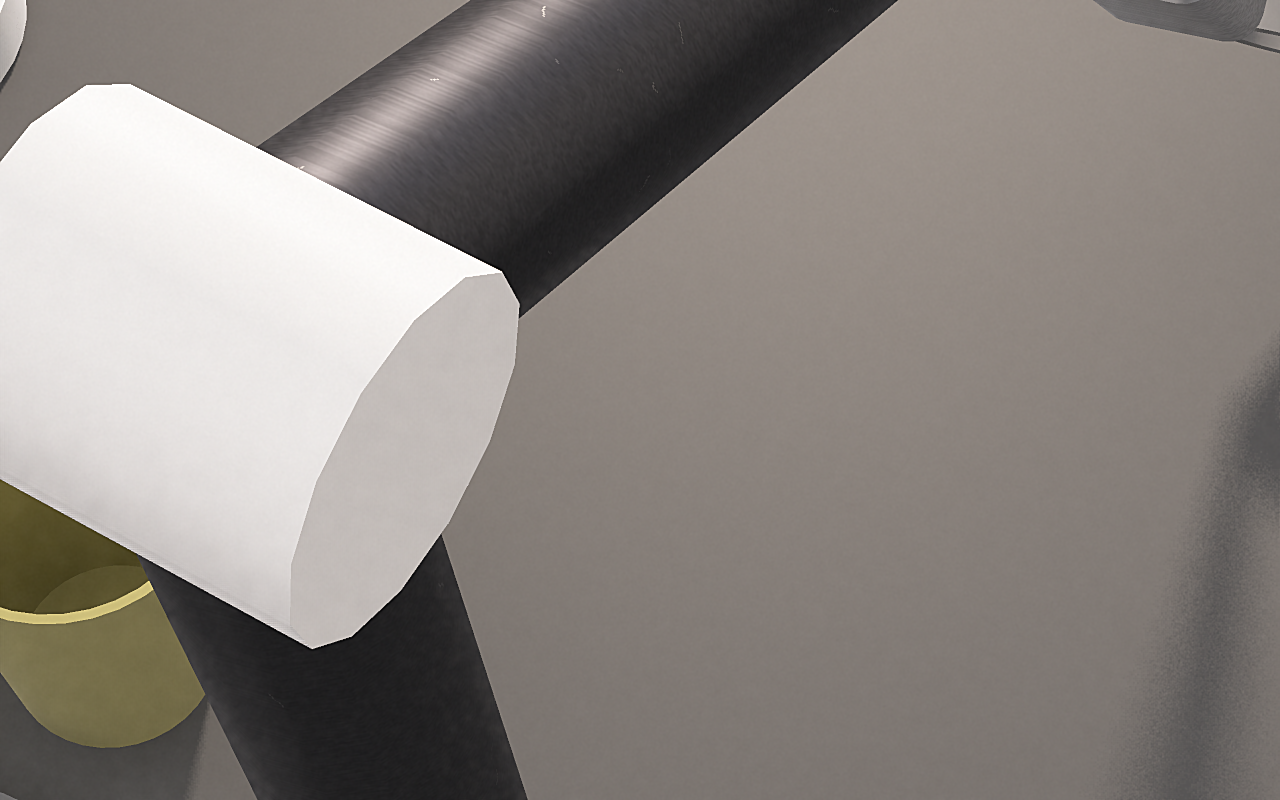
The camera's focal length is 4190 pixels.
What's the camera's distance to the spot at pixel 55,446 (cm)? 62.8 cm
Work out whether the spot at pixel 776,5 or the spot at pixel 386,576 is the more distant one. The spot at pixel 776,5
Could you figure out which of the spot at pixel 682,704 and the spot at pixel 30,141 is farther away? The spot at pixel 682,704
